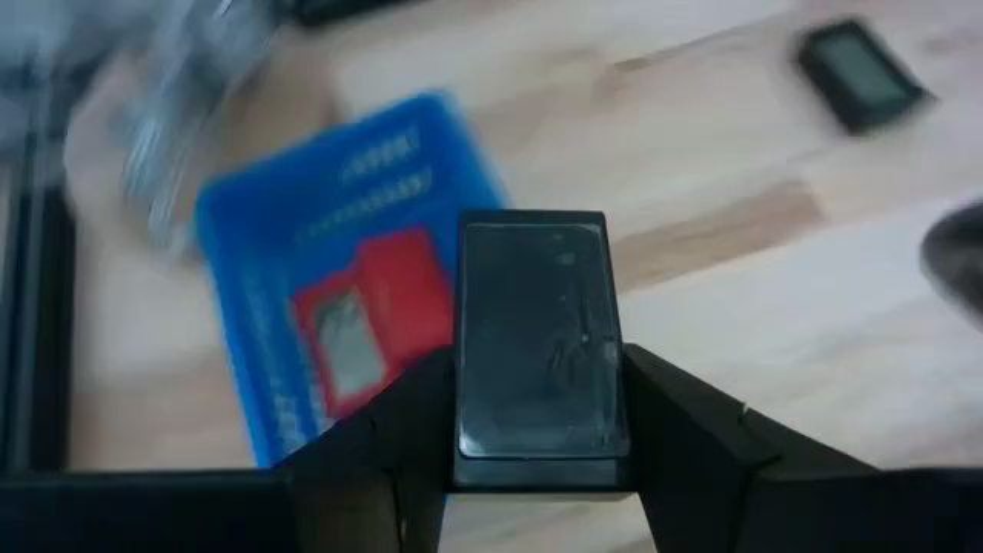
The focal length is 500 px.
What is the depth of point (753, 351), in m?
0.218
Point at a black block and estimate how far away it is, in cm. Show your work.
Pixel: (536, 338)
Edges: (543, 211), (543, 490)
Size in the image = 490 − 211 = 279 px
True size ≈ 6.0 cm
Depth = focal length × true size / size in the image = 500 × 6.0 / 279 = 10.8 cm
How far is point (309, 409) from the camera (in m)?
0.210
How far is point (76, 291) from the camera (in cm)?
26.4
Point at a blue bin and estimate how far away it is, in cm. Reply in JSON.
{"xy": [271, 292], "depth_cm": 22.8}
